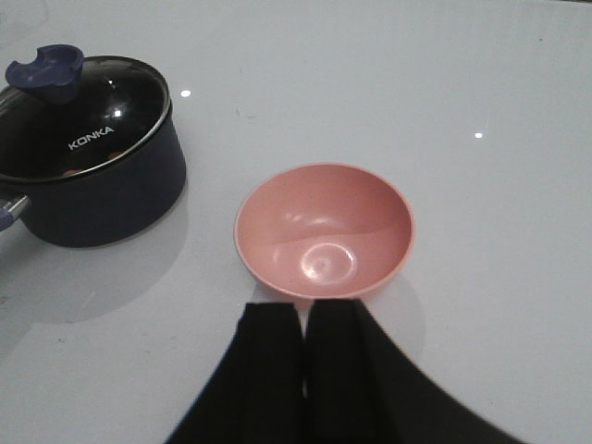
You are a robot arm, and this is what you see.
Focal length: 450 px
Input: Which is closest to the camera between the spot at (x=355, y=221) and the spot at (x=357, y=335)?
Output: the spot at (x=357, y=335)
Input: I'm wondering how far the spot at (x=59, y=170) is from the spot at (x=357, y=335).
Output: 34.5 cm
Input: the camera and the spot at (x=80, y=76) less than 65 cm apart? Yes or no?
Output: yes
Input: Of the spot at (x=345, y=274) and the spot at (x=479, y=365), which one is farther from the camera?
Output: the spot at (x=345, y=274)
Input: Estimate depth: the spot at (x=59, y=170).
Output: 36.9 cm
Input: How much is the distance from the spot at (x=345, y=274) to the spot at (x=524, y=302)?
Output: 13.9 cm
Input: What's the z-distance of the spot at (x=524, y=302) from the camera?
Output: 35.5 cm
Input: Estimate how far the spot at (x=355, y=221) lies from the spot at (x=80, y=76) in the physical scene.
Output: 27.7 cm
